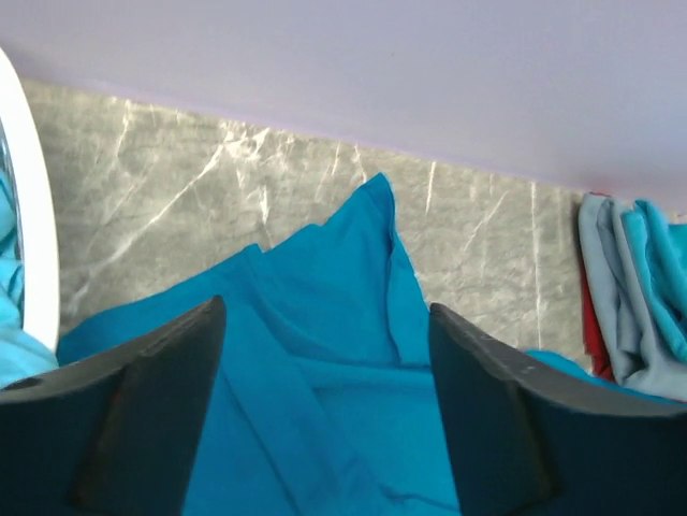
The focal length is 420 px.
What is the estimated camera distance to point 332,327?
0.32m

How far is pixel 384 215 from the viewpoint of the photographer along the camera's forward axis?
1.230 feet

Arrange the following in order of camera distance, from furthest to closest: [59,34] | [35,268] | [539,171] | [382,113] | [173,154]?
1. [539,171]
2. [382,113]
3. [173,154]
4. [59,34]
5. [35,268]

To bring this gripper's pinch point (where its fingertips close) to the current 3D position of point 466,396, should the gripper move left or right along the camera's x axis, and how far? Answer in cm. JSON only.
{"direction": "right", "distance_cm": 3.7}

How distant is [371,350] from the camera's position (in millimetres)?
330

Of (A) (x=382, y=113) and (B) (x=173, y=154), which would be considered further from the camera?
(A) (x=382, y=113)

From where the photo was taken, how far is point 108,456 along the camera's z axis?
0.253 ft

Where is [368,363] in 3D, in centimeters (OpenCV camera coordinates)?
(2.1, 8.0, 32.7)

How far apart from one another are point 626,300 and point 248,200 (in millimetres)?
402

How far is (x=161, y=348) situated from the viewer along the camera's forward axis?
3.89 inches

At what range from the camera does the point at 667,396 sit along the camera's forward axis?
41.9 cm

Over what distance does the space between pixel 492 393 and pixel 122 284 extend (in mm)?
253

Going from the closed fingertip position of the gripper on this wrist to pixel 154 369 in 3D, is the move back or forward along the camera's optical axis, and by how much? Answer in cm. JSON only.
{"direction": "back", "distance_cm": 5.4}

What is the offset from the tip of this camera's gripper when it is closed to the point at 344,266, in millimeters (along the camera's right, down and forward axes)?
(8, -13, 194)

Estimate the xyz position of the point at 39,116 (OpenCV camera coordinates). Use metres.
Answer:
(-0.204, -0.097, 0.280)

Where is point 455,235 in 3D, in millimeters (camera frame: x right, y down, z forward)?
(113, -25, 416)

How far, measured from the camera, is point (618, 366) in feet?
1.37

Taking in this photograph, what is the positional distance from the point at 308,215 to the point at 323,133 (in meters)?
0.09

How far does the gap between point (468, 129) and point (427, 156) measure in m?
0.05

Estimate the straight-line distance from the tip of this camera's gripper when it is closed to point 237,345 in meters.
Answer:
0.15

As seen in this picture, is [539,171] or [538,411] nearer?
[538,411]

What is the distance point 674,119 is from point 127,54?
0.49 m

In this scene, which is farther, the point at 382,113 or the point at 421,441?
the point at 382,113

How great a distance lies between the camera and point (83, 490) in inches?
2.82

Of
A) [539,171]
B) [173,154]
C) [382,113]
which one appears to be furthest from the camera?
[539,171]

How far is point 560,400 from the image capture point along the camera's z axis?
66 mm

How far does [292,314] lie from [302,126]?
0.17m
